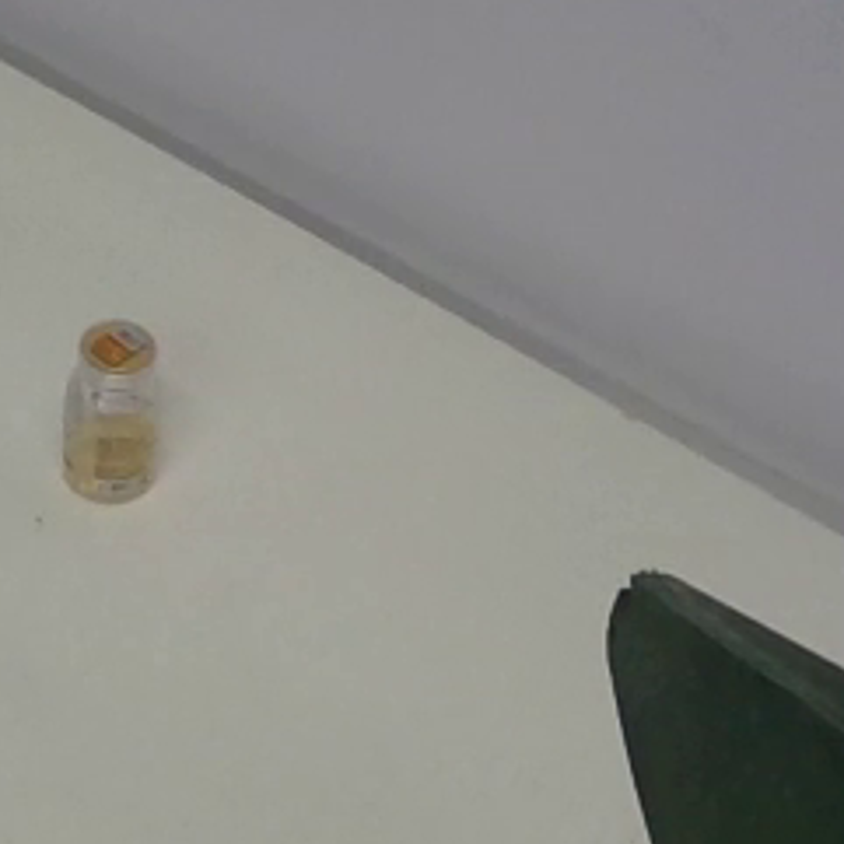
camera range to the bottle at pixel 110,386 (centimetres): 67.0
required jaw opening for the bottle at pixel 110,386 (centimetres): 4.5
